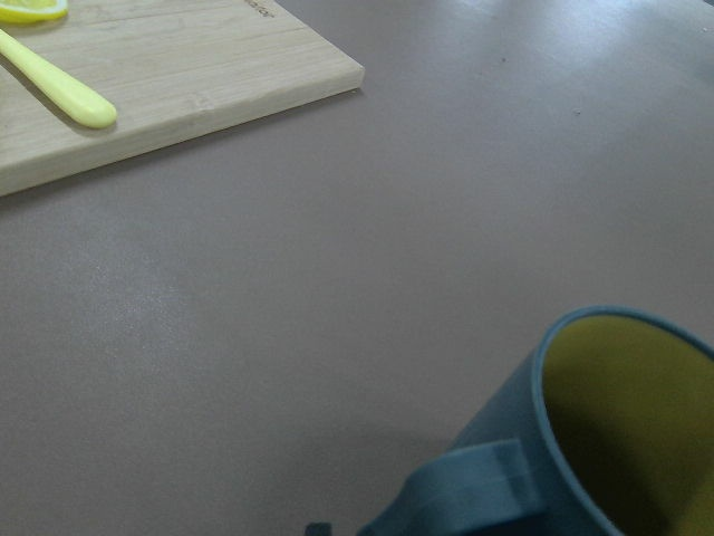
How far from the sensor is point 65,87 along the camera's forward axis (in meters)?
0.27

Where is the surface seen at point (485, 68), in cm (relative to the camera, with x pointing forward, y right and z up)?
(49.4, 12.2, 19.2)

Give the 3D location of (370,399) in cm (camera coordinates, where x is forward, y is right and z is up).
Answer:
(22.5, 0.6, -5.6)

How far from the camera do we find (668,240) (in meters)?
0.38

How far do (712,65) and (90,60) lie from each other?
78.6 cm

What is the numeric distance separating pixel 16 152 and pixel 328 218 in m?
0.15

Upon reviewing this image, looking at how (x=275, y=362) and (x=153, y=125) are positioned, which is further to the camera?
(x=153, y=125)

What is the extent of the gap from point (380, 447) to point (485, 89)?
35.8 centimetres

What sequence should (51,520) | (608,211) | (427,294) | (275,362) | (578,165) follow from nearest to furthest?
(51,520) < (275,362) < (427,294) < (608,211) < (578,165)

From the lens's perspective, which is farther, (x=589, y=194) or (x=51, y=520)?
(x=589, y=194)

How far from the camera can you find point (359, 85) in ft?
1.31

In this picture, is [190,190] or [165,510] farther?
[190,190]

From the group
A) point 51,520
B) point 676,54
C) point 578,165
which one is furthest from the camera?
point 676,54

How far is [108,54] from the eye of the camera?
310 millimetres

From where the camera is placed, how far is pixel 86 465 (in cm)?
17.8

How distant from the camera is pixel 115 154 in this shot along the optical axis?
272 mm

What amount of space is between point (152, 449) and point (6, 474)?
4.5 centimetres

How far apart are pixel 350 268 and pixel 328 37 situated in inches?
10.39

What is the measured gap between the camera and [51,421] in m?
0.18

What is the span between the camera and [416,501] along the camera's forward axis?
0.409ft

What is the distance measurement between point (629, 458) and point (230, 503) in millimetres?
139

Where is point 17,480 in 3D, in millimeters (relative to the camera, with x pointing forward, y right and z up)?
(169, -112, -69)

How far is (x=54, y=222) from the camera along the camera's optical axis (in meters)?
0.24
